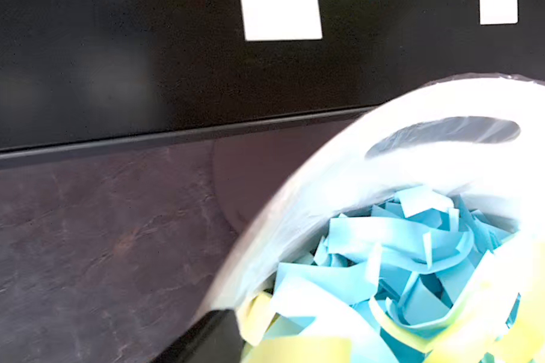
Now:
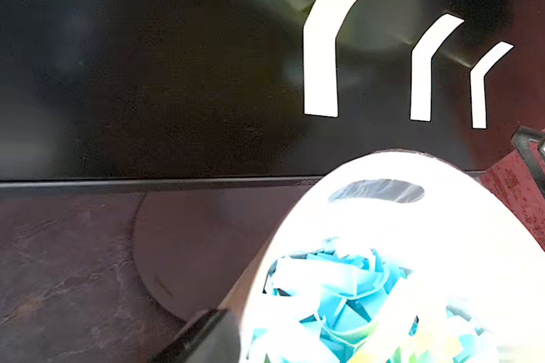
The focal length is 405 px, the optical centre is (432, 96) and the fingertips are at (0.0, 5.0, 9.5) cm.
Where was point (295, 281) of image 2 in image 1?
[355, 244]
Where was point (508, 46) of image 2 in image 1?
out of view
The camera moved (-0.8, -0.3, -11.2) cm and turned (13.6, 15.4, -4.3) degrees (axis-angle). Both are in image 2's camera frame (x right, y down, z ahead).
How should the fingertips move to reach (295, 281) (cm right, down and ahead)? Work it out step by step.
Match in image 1: (355, 244)
Lens distortion: small
With the camera's turn undone = (355, 244) rotated by (-13.6, -15.4, 4.3) degrees = (194, 378)
Parallax in x = 194 - 295 = -101 px
Pixels from centre = 194 - 432 = -238 px
Depth = (focal length × move right - pixels from centre × move ahead) / parallax = (405 × (-0.8) - (-238) × (-11.2)) / (-101) = (-324 - 2665.6) / (-101) = -2989.6 / (-101) = 29.6 cm
Right of the camera ≈ -10.0 cm
Down from the camera ≈ 12.7 cm
Offset = (right, down, depth) - fingertips = (-10.0, 12.7, 29.6) - (0.0, 5.0, 9.5) = (-10.0, 7.7, 20.1) cm
Between the fingers? no
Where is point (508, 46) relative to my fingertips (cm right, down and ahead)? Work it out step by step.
Match in image 1: out of view, so can't triangulate
Estimated depth ≈ 31.9 cm
Right of the camera ≈ 6.0 cm
Down from the camera ≈ -3.7 cm
Offset = (right, down, depth) - fingertips = (6.0, -3.7, 31.9) - (0.0, 5.0, 9.5) = (6.0, -8.7, 22.4) cm
Between the fingers? no
